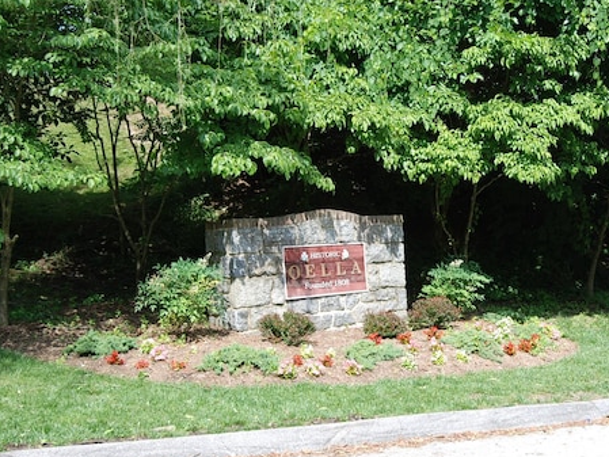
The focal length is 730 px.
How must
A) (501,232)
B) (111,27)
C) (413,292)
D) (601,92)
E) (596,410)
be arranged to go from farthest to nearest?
(501,232) → (413,292) → (601,92) → (111,27) → (596,410)

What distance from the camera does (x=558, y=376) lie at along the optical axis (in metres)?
8.07

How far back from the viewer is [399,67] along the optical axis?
34.2 ft

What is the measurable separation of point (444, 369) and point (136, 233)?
800cm

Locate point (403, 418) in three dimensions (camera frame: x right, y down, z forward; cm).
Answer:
(86, 165, 631)

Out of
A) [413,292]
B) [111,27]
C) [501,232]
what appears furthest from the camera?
[501,232]

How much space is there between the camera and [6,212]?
9.76 metres

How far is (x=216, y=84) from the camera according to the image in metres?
8.95

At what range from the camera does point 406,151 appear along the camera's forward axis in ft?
33.8

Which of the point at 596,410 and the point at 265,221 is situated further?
the point at 265,221

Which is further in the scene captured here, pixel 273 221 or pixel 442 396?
pixel 273 221

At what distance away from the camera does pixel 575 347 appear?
984 centimetres

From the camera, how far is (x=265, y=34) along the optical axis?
386 inches

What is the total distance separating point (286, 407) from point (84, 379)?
2.28m

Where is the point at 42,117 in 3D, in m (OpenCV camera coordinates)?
(-3.50, -1.49, 10.17)

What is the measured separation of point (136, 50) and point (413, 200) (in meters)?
7.67

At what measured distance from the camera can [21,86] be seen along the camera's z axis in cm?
942

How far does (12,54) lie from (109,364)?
12.6 feet

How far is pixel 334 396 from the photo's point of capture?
705 centimetres

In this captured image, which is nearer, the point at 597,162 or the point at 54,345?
the point at 54,345

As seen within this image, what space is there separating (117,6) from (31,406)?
421 centimetres

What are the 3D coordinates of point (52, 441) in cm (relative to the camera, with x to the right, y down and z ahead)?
(-187, 159, 558)

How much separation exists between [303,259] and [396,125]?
2.18 meters
